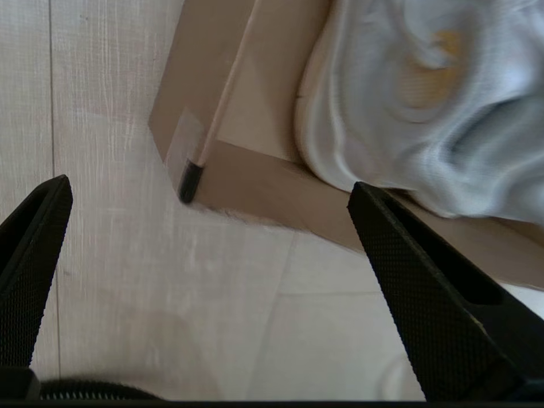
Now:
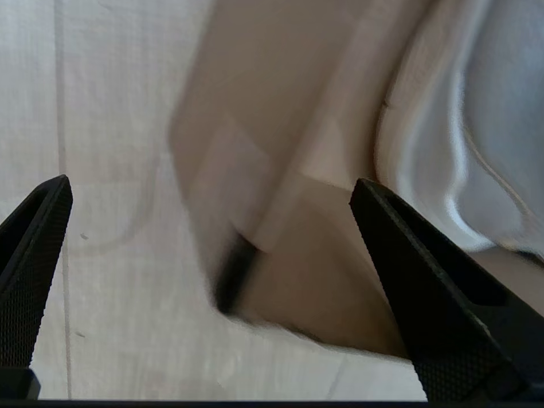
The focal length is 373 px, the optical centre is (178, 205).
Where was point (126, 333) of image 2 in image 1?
[104, 271]
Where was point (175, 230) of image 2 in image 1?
[139, 184]
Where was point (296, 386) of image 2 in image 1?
[242, 317]
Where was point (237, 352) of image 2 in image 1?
[192, 287]
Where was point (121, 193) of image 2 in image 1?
[98, 155]
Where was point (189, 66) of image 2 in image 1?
[145, 59]
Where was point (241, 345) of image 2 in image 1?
[195, 280]
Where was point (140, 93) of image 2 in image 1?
[110, 79]
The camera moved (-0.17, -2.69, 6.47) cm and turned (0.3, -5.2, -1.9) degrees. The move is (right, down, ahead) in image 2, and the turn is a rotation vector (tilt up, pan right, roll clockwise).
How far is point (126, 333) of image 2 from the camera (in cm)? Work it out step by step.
In image 1: (104, 271)
Lens distortion: small
With the camera's turn undone = (104, 271) rotated by (-0.3, 5.2, 1.9) degrees = (136, 270)
Parallax in y = 270 - 333 = -63 px
Pixels from centre = 270 - 205 = 65 px
Depth = (focal length × move down - pixels from centre × move ahead) / parallax = (373 × (-2.69) - 65 × 6.47) / (-63) = (-1003.37 - 420.55) / (-63) = -1423.92 / (-63) = 22.6 cm
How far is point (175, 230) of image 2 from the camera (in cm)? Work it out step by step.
In image 1: (139, 184)
Lens distortion: small
With the camera's turn undone = (139, 184) rotated by (-0.3, 5.2, 1.9) degrees = (174, 185)
Parallax in y = 185 - 230 = -45 px
Pixels from centre = 185 - 205 = -20 px
Depth = (focal length × move down - pixels from centre × move ahead) / parallax = (373 × (-2.69) - (-20) × 6.47) / (-45) = (-1003.37 - (-129.4)) / (-45) = -873.97 / (-45) = 19.4 cm
